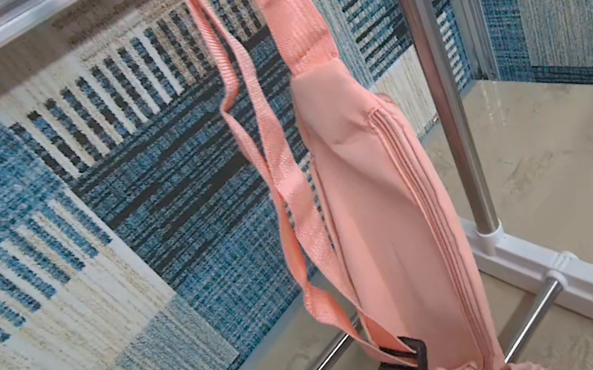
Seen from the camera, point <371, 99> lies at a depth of 35.5 cm.
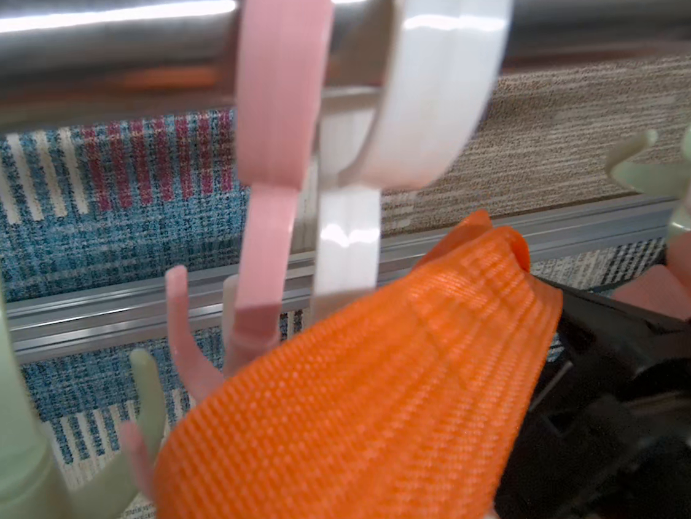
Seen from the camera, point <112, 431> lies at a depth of 35.9 cm.
